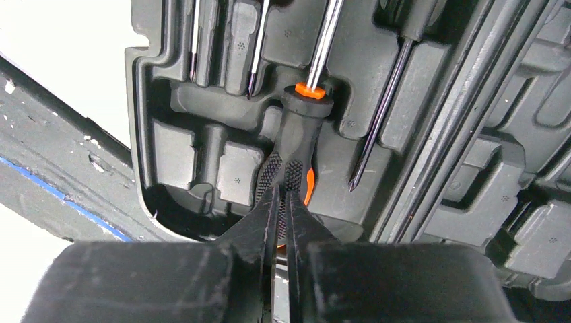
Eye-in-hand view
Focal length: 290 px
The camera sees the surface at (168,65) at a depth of 13.5 cm.
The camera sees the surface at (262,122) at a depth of 15.9 cm.
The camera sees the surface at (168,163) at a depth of 16.3 cm.
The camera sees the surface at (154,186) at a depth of 17.3 cm.
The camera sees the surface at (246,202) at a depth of 17.1 cm.
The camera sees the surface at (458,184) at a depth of 15.5 cm.
